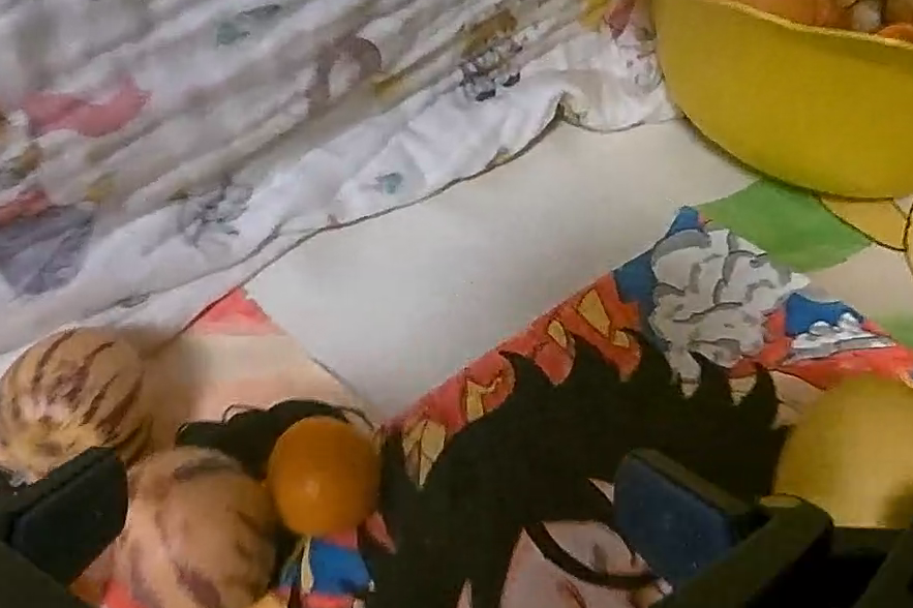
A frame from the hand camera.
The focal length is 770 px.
Input: Moving sideways, through which edge could the striped tan fruit seen at (x=200, y=536) leave the frame only after the longer trip: left or right? Format: JSON
Output: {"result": "right"}
Input: Someone sees this photo directly on a screen. Which half, right or left, should they look at to find the striped tan fruit seen at (x=200, y=536)? Format: JSON
Output: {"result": "left"}
